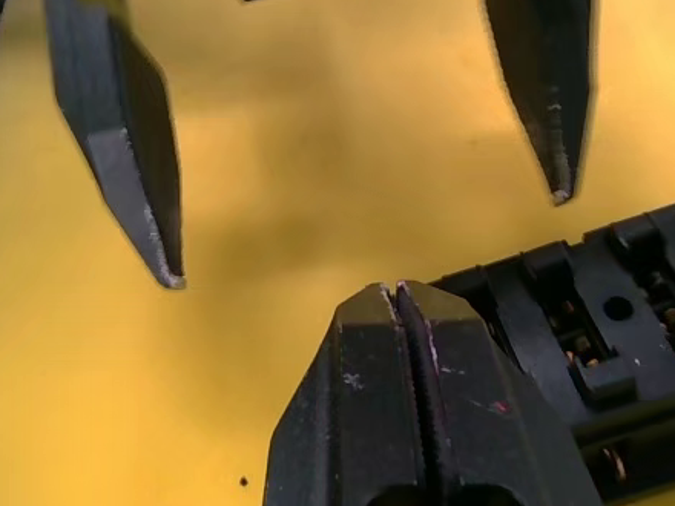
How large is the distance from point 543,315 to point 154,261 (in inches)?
2.92

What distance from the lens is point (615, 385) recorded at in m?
0.104

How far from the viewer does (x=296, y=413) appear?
0.068 meters

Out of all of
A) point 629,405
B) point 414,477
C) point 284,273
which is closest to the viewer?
point 414,477

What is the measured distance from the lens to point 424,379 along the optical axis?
2.71 inches

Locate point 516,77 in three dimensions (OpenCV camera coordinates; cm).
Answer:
(3.7, -3.7, 12.7)

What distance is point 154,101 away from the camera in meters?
0.126

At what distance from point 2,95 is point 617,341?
21.4cm

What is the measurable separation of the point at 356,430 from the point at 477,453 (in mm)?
12

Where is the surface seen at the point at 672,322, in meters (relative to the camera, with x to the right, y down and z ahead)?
(0.063, 0.013, 0.113)

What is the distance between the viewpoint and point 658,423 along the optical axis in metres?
0.104

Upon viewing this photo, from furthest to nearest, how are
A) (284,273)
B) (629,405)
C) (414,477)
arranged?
(284,273)
(629,405)
(414,477)

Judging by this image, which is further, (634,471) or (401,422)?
(634,471)

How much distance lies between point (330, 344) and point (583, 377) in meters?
0.053

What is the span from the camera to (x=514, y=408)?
66 millimetres

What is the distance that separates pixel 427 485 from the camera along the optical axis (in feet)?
0.198

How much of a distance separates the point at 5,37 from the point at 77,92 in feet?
0.531

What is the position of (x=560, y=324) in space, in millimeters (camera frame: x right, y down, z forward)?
(44, 14, 120)

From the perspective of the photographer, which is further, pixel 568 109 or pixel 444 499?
pixel 568 109

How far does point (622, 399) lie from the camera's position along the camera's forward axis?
0.105 metres

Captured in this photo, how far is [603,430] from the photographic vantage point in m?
0.103

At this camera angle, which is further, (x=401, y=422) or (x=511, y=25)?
(x=511, y=25)

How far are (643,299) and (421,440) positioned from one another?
0.244 feet
